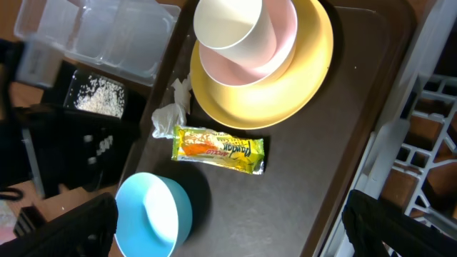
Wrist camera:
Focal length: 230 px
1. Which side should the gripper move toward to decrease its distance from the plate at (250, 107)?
right
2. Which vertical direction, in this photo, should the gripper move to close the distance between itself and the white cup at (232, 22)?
up
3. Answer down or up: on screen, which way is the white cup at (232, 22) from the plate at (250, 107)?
up
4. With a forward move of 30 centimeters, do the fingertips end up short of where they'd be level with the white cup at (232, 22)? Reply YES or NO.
NO
